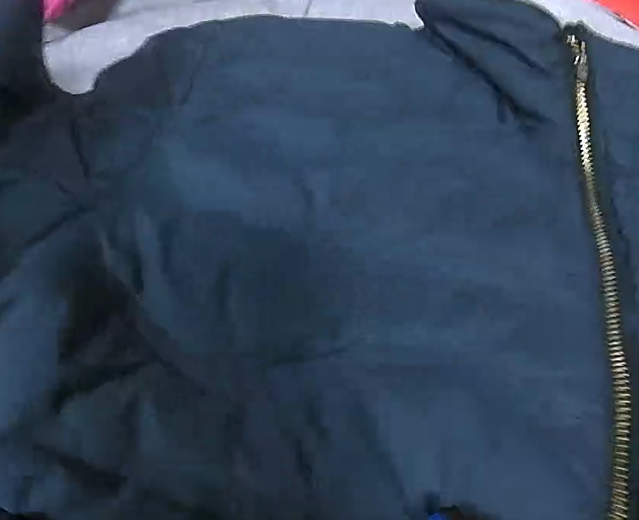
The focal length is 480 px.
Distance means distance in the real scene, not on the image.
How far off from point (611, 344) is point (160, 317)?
0.450 ft

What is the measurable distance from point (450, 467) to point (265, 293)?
0.218 ft

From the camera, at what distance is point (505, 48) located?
0.671 ft

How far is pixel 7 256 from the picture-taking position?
0.425ft

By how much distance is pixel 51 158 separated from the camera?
15.2 cm

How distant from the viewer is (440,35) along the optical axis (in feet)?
0.747

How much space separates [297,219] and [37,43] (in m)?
0.139

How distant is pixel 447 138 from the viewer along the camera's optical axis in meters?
0.177

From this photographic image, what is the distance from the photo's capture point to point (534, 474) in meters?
0.102

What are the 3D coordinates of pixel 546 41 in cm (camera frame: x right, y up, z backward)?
(11.2, 11.0, -19.3)

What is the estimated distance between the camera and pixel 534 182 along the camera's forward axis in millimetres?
167

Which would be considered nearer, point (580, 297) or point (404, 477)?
point (404, 477)

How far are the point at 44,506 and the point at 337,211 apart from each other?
11.8 centimetres

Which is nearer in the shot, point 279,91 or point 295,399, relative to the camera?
point 295,399

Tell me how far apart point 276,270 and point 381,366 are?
4.0 centimetres

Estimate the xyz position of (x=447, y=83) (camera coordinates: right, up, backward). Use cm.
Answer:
(6.1, 8.3, -20.4)

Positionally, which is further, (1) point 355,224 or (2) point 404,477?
(1) point 355,224

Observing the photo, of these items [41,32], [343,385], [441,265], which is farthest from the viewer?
[41,32]

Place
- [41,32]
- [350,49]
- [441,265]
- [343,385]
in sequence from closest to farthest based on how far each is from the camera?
[343,385], [441,265], [41,32], [350,49]

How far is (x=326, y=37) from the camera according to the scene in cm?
22.5

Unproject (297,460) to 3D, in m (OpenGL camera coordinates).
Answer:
(-0.004, -0.047, -0.104)

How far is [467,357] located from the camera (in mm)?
122

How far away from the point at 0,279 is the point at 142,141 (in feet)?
0.249
